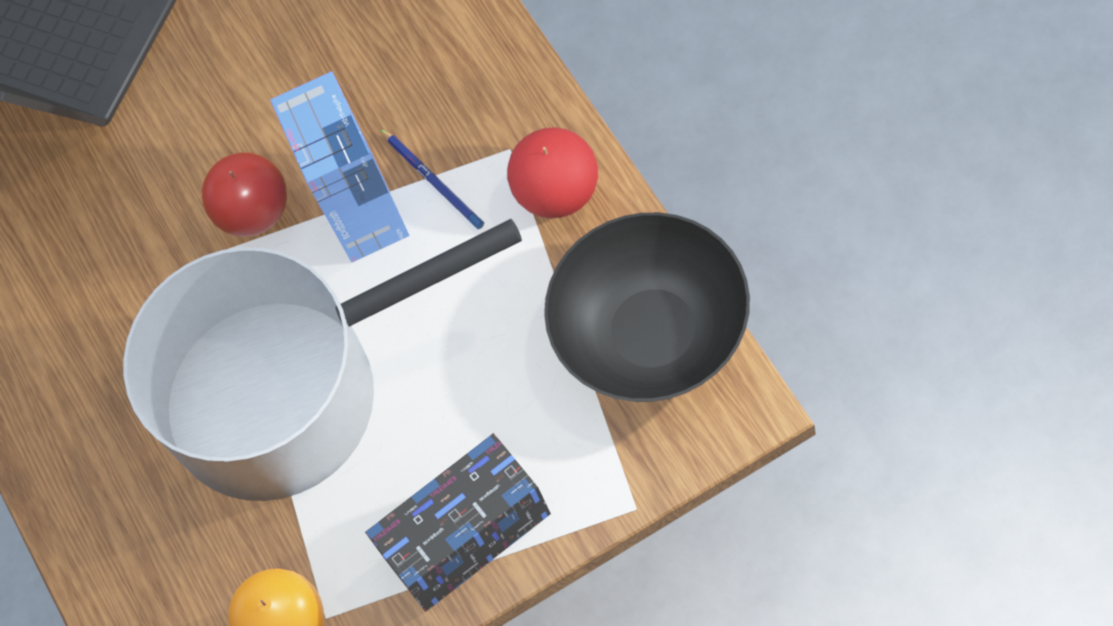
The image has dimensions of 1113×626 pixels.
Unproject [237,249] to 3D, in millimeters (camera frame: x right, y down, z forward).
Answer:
(-282, -56, 2003)

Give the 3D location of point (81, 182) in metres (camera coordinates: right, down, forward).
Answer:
(-0.458, -0.126, 2.191)

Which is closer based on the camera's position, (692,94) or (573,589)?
(573,589)

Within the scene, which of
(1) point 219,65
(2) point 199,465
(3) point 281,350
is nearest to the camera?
(2) point 199,465

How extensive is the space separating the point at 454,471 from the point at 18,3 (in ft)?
2.35

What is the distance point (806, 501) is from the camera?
9.173ft

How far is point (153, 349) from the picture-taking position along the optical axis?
6.668 ft

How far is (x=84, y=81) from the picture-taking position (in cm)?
222.1

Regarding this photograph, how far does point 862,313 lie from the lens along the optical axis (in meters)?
2.88

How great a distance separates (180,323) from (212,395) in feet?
0.24

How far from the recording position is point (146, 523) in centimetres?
203.9

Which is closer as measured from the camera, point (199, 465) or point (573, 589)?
point (199, 465)

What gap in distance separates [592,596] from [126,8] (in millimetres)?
968

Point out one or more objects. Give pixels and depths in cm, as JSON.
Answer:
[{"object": "bowl", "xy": [646, 307], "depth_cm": 204.5}, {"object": "box", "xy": [339, 167], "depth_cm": 196.0}]

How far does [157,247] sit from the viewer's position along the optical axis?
7.053ft

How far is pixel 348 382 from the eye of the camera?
1962 mm

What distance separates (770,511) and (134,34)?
1.02 metres

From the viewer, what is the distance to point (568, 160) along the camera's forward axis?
2037 mm
